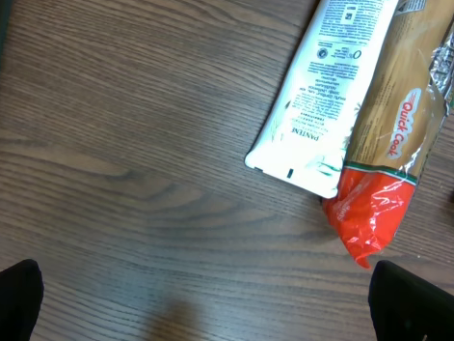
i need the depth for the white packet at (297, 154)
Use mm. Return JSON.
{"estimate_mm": 247}
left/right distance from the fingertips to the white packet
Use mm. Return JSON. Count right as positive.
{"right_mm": 77}
